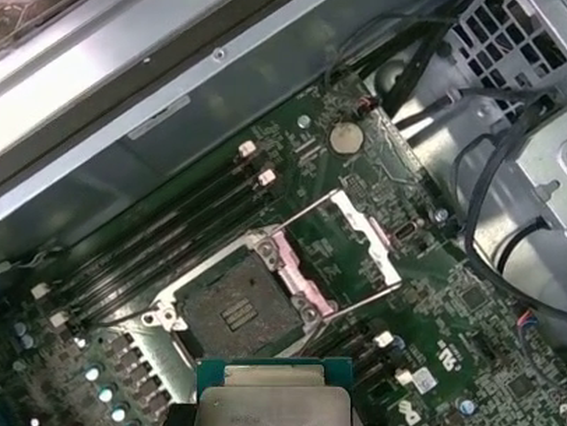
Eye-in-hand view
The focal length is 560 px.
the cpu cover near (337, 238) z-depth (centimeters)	34
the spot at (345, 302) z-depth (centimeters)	34
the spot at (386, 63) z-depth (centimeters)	36
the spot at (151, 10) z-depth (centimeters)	37
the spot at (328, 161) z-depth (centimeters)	34
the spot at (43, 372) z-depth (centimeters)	32
